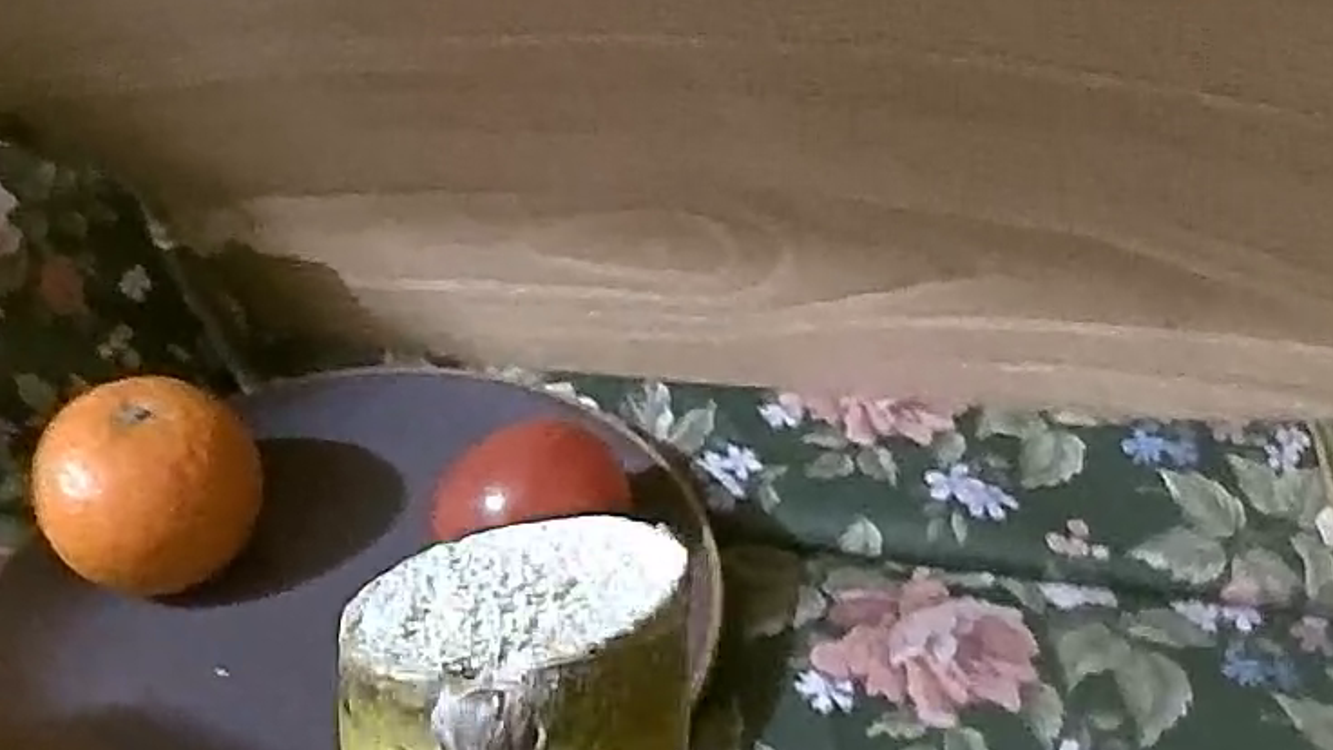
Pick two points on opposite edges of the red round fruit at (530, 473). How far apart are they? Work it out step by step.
Physical span ≈ 4.4 cm
Edge pixels: (436, 488), (619, 460)
Span in pixels = √((619 - 436)² + (488 - 460)²) = 185 px
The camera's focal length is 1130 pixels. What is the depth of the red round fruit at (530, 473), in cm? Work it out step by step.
Distance from the camera = focal length × physical span / span in pixels = 1130 × 4.4 / 185 = 26.9 cm
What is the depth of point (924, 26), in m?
0.278
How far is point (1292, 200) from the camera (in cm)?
26.8
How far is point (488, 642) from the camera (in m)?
0.099
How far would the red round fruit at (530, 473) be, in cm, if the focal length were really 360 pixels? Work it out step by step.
Distance from the camera = focal length × physical span / span in pixels = 360 × 4.4 / 185 = 8.6 cm
